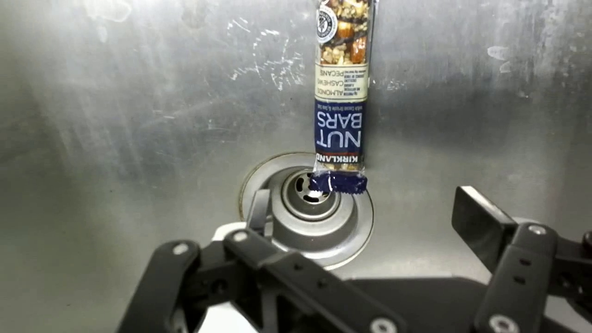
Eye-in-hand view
Tell me if the drain at [311, 213] is beyond 5.1 inches from the camera. -> Yes.
Checking: how far is pixel [578, 122] from my camera right now? -> Approximately 8.6 inches.
Could you estimate how far the nut bar at [342, 116] is from the camera? -> Approximately 8.8 inches.
camera distance: pixel [194, 223] less than pixel [60, 129]? -> No.
depth from camera for pixel [165, 175] -> Approximately 11.3 inches.
Verify: pixel [242, 179] has smaller depth from the camera than pixel [275, 17]. -> No.
